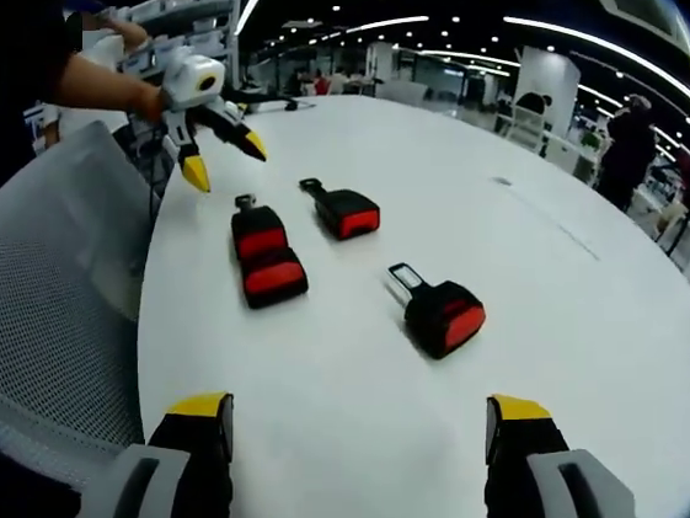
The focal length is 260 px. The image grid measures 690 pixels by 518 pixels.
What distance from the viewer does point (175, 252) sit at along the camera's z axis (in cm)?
25.5

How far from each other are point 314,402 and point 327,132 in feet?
2.196

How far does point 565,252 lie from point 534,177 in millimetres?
365

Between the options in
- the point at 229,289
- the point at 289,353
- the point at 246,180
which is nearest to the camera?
the point at 289,353

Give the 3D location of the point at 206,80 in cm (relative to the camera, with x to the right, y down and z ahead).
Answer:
(-17.7, -23.0, 23.9)

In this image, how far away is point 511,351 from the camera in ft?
0.573

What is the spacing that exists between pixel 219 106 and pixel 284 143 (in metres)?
0.280

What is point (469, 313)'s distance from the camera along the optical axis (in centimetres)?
17.2

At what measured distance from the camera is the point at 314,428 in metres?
0.134

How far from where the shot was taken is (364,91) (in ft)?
14.599

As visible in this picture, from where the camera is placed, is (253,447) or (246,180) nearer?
(253,447)

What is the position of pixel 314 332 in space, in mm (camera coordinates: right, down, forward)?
(-23, 55, 189)

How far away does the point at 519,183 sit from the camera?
0.471 metres

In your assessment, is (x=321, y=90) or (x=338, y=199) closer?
(x=338, y=199)

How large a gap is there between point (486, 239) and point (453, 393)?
0.688 ft

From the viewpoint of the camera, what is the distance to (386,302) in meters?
0.214

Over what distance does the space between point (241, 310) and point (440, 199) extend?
0.308m

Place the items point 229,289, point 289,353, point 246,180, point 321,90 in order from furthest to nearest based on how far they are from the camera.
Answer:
point 321,90 > point 246,180 > point 229,289 > point 289,353

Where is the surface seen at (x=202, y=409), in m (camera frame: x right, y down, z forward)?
(-0.063, 0.064, 0.087)

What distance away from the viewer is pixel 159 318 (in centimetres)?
18.7

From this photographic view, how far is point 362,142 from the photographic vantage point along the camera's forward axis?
22.80 inches

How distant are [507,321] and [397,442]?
0.477ft
